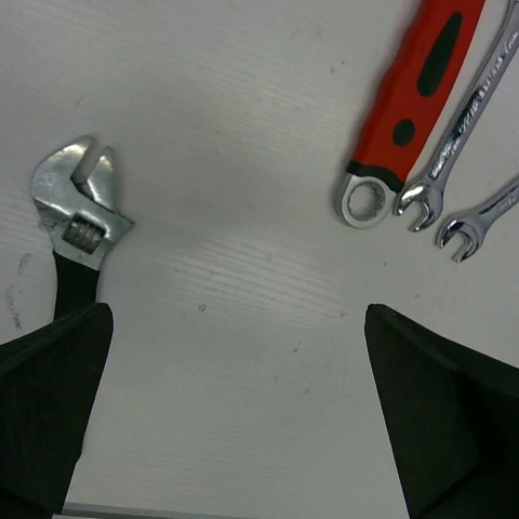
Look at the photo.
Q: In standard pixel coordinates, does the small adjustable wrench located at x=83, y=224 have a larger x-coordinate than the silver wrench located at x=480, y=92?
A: No
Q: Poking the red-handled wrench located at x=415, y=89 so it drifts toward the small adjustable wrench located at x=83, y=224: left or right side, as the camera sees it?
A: Right
